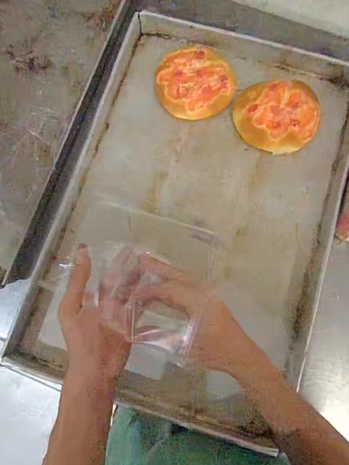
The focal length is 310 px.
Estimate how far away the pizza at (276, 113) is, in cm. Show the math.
Endpoints: (231, 117), (320, 117)
Physical span ≈ 14.5 cm
Apparent span = 320 - 231 = 89 px
Distance = focal length * physical span / apparent span = 310 * 14.5 / 89 = 50.5 cm
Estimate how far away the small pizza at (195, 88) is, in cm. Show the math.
Endpoints: (154, 84), (237, 84)
Physical span ≈ 13.9 cm
Apparent span = 237 - 154 = 83 px
Distance = focal length * physical span / apparent span = 310 * 13.9 / 83 = 51.9 cm
